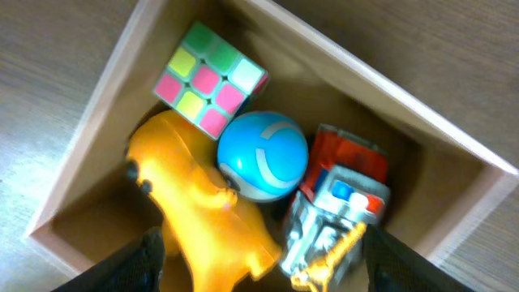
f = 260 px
Measured left/right from the fingertips, the white-walled square cardboard box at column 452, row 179 sits 107 mm right.
For the arm to point straight at the multicoloured puzzle cube, its up/down shift in the gripper's own frame is 39 mm up.
The side offset from the fingertips to the blue ball works out to 3 mm right.
The multicoloured puzzle cube lies to the gripper's left.
The along-axis distance from the fingertips to the white-walled square cardboard box works out to 51 mm.
